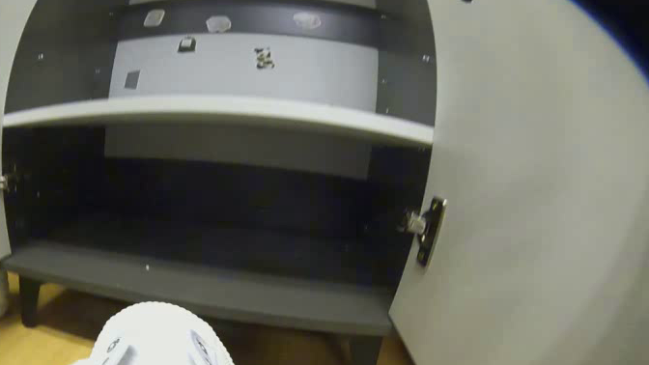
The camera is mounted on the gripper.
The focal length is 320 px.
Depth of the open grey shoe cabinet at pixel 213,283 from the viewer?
around 10.5 inches
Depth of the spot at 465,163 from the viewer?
around 8.5 inches
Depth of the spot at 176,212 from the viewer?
around 19.3 inches
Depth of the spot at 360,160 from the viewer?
around 21.1 inches
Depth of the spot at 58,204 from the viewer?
around 13.0 inches
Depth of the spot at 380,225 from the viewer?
around 17.4 inches
